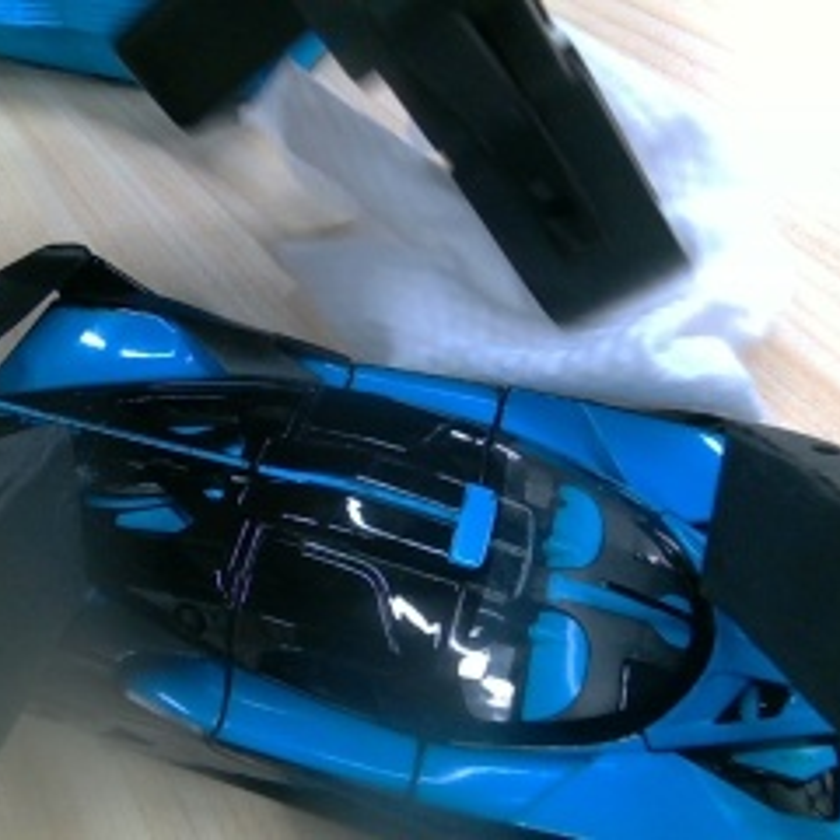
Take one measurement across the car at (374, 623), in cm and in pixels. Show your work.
Real span ≈ 6.1 cm
Opposite edges: (330, 788), (441, 379)
Apparent span = √((441 − 330)² + (788 − 379)²) = 424 px
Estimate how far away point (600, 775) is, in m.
0.087
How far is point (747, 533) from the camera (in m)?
0.080
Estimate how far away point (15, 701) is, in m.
0.072
